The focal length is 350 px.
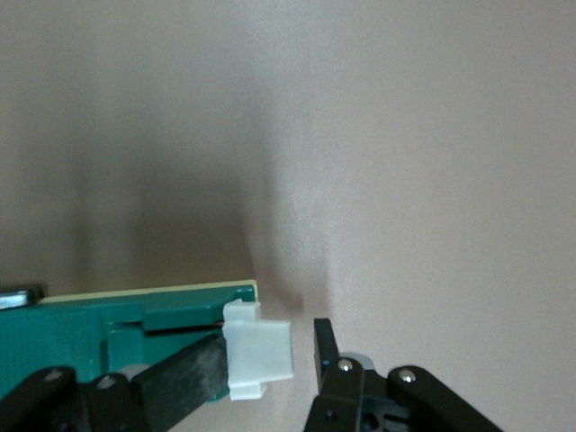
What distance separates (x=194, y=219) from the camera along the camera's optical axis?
0.621 feet

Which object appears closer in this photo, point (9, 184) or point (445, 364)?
point (9, 184)

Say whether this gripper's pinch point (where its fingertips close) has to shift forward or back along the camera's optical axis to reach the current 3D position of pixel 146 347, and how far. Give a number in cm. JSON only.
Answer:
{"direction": "back", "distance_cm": 1.9}

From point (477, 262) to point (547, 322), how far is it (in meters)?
0.060

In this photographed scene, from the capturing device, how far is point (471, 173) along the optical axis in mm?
210

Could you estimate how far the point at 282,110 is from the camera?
0.647ft

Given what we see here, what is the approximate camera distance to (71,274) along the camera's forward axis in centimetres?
18.1

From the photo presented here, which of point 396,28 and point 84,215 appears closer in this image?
point 84,215

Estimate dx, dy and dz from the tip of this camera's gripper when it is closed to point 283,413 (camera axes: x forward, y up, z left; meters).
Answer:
(0.029, -0.050, -0.007)

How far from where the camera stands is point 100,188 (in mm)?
184

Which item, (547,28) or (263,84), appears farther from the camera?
(547,28)

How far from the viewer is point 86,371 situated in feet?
0.495

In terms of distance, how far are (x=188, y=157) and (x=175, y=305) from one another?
8.2 centimetres

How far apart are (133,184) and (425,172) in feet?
0.544

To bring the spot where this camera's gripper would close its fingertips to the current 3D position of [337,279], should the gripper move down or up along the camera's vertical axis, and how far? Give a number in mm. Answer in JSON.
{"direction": "up", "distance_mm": 24}

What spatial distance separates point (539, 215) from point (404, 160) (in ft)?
0.310

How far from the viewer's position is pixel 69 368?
0.112 m

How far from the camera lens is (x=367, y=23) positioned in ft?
0.672

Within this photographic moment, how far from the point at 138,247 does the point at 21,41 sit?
0.406 ft

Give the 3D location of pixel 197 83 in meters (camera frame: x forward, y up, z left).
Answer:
(0.192, 0.074, 0.051)

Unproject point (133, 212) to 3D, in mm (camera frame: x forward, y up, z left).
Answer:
(185, 2, 84)

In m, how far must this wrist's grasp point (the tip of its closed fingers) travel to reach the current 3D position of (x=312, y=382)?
0.051

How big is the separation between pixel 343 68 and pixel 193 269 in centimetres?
14.2

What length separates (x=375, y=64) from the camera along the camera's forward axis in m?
0.205

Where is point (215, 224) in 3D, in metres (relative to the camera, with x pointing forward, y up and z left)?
(0.191, -0.004, 0.041)
